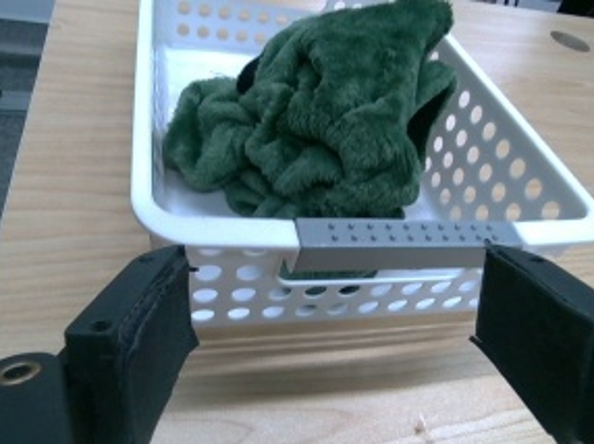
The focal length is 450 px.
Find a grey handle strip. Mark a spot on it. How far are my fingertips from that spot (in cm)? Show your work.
Where the fingertips would meet: at (327, 279), depth ≈ 11.4 cm
Grey handle strip: at (393, 229), depth ≈ 14.2 cm
Forward = object depth − fingertip depth = 14.2 − 11.4 = 2.8 cm
Right of the fingertips ≈ 2.3 cm
Down from the fingertips ≈ -1.4 cm
Distance = √(forward² + right² + down²) = √(2.8² + 2.3² + (-1.4)²) = 3.9 cm
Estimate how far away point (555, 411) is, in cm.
7.9
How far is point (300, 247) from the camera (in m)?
0.13
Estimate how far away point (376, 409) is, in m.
0.18
